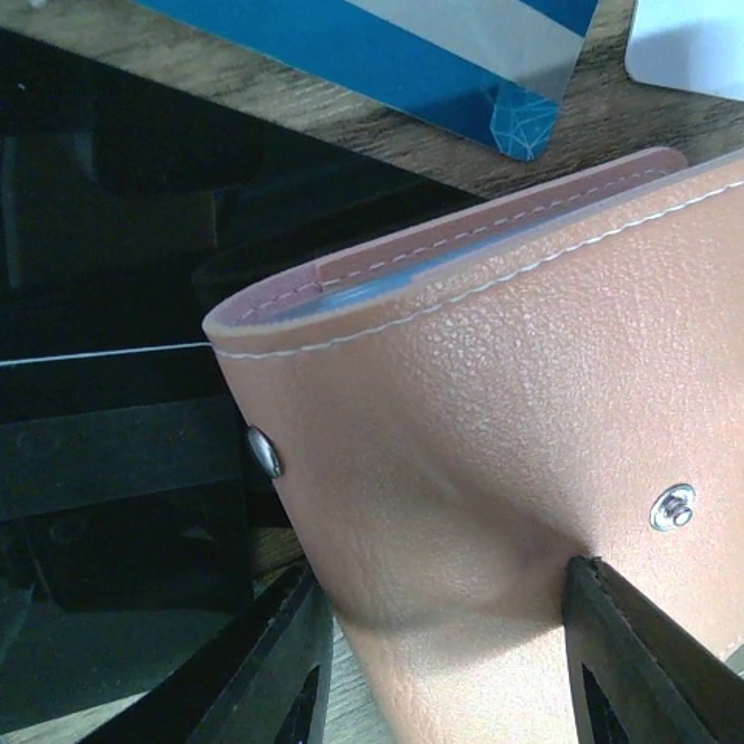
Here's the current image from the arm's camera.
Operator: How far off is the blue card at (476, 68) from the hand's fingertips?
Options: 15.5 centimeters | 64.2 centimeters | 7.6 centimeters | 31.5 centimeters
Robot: 7.6 centimeters
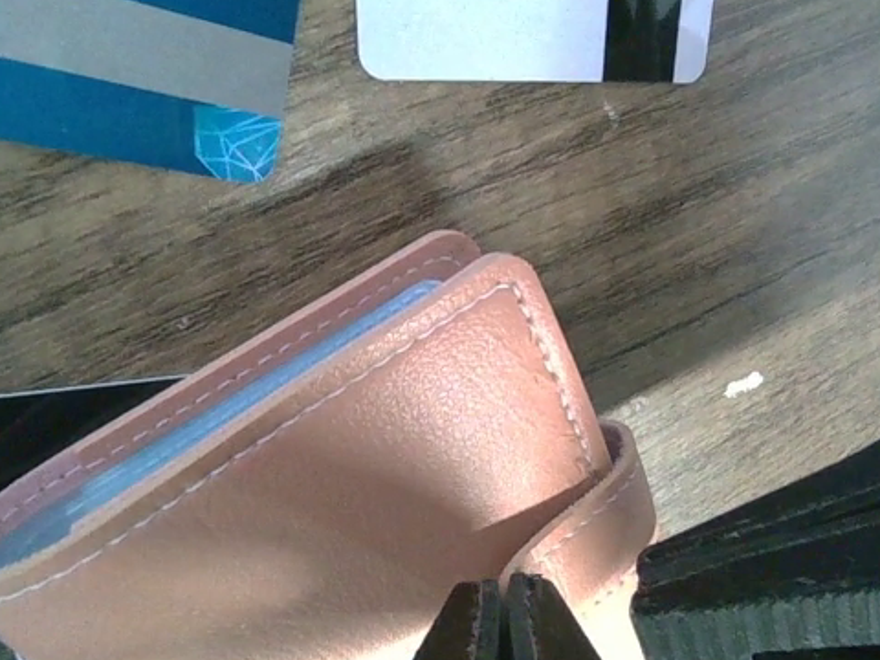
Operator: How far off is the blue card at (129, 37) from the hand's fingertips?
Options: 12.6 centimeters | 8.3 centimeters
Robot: 8.3 centimeters
